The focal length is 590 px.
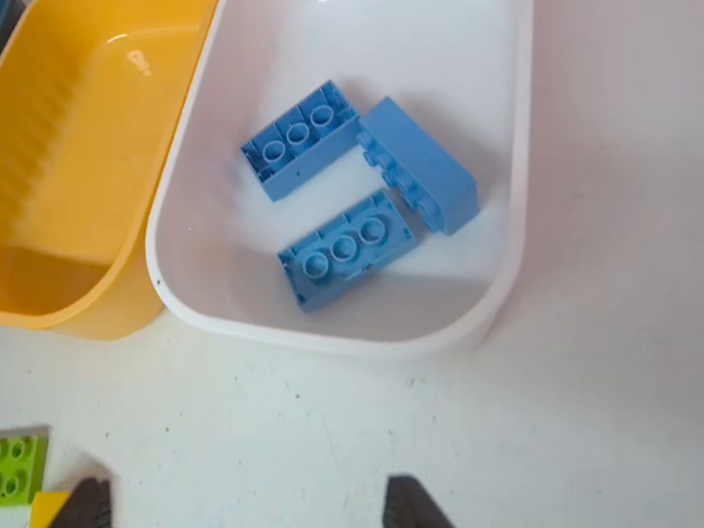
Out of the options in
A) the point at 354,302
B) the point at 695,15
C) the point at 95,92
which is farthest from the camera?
the point at 95,92

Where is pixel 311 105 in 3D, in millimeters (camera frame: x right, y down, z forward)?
(-24, -84, 323)

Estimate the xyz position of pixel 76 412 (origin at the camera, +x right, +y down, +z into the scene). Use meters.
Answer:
(-0.154, 0.077, 0.316)

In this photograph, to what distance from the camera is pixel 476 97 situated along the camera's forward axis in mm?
325

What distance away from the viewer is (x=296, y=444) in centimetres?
28.5

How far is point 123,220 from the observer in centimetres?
35.1

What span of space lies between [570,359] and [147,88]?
0.300 metres

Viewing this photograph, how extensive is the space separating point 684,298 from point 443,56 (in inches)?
6.32

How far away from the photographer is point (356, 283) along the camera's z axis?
11.74 inches

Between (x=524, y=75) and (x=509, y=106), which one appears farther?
(x=509, y=106)

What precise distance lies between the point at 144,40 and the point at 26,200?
5.57 inches

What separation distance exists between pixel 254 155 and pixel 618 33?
201 mm

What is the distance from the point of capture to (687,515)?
249 mm

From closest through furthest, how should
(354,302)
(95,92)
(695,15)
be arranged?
(354,302) < (695,15) < (95,92)

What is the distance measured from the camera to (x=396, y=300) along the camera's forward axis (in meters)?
0.295

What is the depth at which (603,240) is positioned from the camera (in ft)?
0.948

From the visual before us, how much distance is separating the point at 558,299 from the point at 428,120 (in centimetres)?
10.7

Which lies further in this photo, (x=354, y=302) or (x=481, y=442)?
(x=354, y=302)

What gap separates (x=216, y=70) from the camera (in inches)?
12.00

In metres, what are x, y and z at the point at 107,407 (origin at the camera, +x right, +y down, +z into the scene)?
(-0.134, 0.072, 0.313)

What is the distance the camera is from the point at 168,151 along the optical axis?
281 mm

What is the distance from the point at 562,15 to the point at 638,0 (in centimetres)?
3.6

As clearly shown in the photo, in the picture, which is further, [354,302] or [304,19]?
[304,19]
